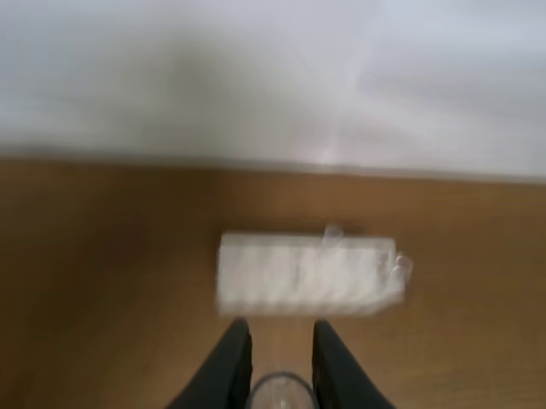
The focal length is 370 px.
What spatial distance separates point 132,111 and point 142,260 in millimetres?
170

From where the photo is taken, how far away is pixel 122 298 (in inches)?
16.27

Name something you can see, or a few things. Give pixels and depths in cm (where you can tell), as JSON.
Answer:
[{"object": "clear test tube", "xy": [281, 390]}, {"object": "white rack", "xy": [308, 274], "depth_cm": 35.4}]

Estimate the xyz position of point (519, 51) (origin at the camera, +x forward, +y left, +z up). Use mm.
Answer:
(323, -221, 137)

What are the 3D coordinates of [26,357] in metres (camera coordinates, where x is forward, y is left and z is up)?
(0.379, 0.252, -0.157)

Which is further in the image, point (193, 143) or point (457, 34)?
point (193, 143)

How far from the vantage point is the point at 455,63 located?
336 millimetres

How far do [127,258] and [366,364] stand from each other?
0.298 m

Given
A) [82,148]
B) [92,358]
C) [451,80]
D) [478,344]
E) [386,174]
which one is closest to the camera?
[451,80]

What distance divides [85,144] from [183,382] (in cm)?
30.2

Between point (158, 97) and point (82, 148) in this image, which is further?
point (82, 148)

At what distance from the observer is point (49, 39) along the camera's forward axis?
31.6 cm

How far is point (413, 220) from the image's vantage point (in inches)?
19.30

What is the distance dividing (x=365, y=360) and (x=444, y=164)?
0.278m

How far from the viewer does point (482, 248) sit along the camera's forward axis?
481 millimetres

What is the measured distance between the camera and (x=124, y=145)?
18.04 inches

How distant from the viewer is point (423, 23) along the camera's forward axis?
0.980 feet

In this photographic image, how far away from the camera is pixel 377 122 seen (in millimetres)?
413
